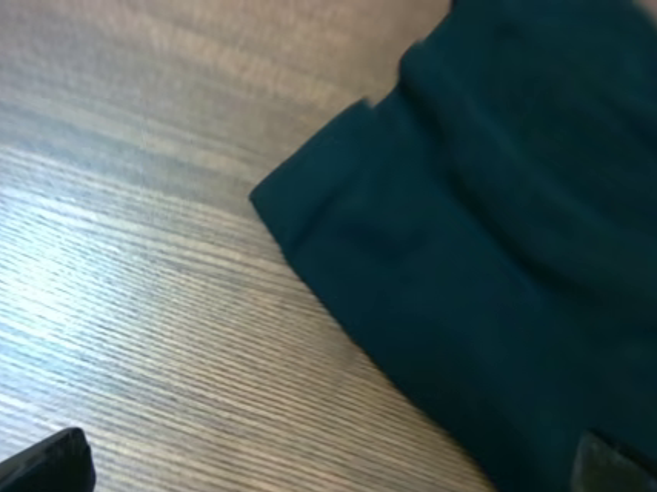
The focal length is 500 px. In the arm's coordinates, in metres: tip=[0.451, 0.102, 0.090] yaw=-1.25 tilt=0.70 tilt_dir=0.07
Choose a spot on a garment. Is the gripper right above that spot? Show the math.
Garment: at (543, 223)
Going straight down, the gripper lands at: (281, 422)
Offset right in the picture ≈ 0.116 m
Offset up in the picture ≈ 0.087 m
Picture right, in the arm's axes = (cos(yaw), sin(yaw)) = (cos(-1.25), sin(-1.25)) = (0.315, -0.949)
Picture up, in the arm's axes = (-sin(yaw), cos(yaw)) = (0.949, 0.315)
Move = offset right * picture right + offset up * picture up = 0.116 * (0.315, -0.949) + 0.087 * (0.949, 0.315) = (0.119, -0.083) m
Target = tip + move = (0.451, 0.102) + (0.119, -0.083) = (0.570, 0.019) m
Length of the move = sqrt(0.119^2 + (-0.083)^2) = 0.145 m
Lined up (within 0.02 m)? 0.145 >= 0.02, so no
